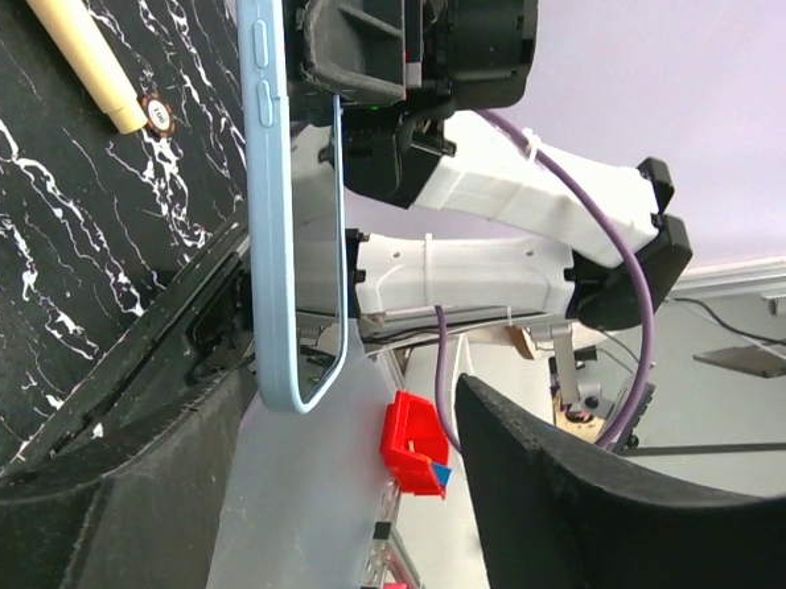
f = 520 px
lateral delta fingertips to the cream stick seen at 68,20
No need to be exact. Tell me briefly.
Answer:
It's 8 inches left.
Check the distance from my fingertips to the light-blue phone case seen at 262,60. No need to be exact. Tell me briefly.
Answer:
It's 3 inches.
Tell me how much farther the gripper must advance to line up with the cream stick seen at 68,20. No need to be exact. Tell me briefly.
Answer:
Looks like 12 inches.
